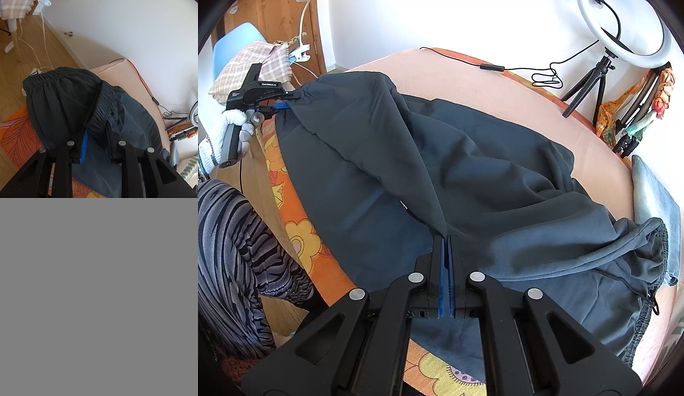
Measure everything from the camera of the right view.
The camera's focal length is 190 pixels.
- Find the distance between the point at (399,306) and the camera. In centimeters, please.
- 6.0cm
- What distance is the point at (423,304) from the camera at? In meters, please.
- 0.067m
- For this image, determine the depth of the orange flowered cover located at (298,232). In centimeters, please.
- 16.2cm
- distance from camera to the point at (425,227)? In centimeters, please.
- 17.2cm
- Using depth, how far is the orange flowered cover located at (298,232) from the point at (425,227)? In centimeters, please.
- 14.6cm
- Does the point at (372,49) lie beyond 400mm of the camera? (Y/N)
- Y
